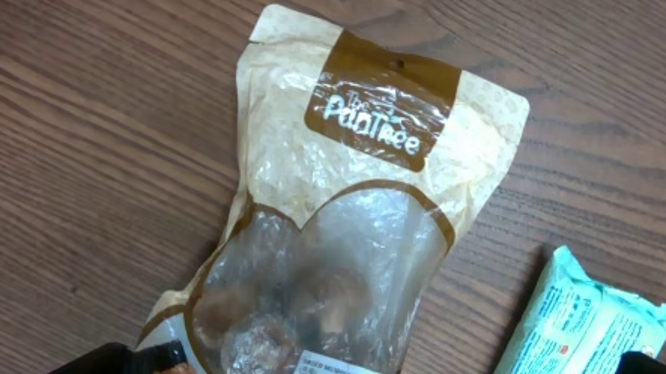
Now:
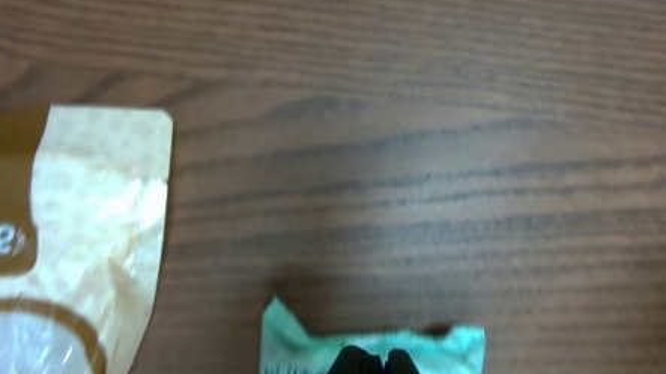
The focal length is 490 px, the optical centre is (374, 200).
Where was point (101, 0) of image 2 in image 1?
[505, 7]
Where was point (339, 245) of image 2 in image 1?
[596, 225]
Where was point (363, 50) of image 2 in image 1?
[656, 106]
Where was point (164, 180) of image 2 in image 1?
[516, 145]
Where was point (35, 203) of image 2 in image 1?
[444, 131]
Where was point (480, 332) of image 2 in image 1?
out of view
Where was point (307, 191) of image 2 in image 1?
[590, 184]
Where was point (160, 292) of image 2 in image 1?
[479, 212]
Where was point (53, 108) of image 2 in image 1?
[463, 71]
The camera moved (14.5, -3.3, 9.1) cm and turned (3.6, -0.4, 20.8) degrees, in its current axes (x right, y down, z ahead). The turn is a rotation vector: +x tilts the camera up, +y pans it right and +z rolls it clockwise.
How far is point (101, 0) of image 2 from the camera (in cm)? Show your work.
In image 1: (505, 7)
Lens distortion: small
Corrected for the turn = (505, 7) rotated by (-3.6, 0.4, -20.8) degrees = (435, 8)
Disparity in x = 435 - 101 = 334 px
Pixels from centre = 435 - 374 = 61 px
Depth = (focal length · move right - pixels from centre · move ahead) / disparity = (490 · 14.5 - 61 · 9.1) / 334 = (7105 - 555.1) / 334 = 6549.9 / 334 = 19.6 cm
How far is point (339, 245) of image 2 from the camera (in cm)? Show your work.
In image 1: (596, 225)
Lens distortion: small
Corrected for the turn = (596, 225) rotated by (-3.6, 0.4, -20.8) degrees = (600, 174)
Disparity in x = 600 - 339 = 261 px
Pixels from centre = 600 - 374 = 226 px
Depth = (focal length · move right - pixels from centre · move ahead) / disparity = (490 · 14.5 - 226 · 9.1) / 261 = (7105 - 2056.6) / 261 = 5048.4 / 261 = 19.3 cm
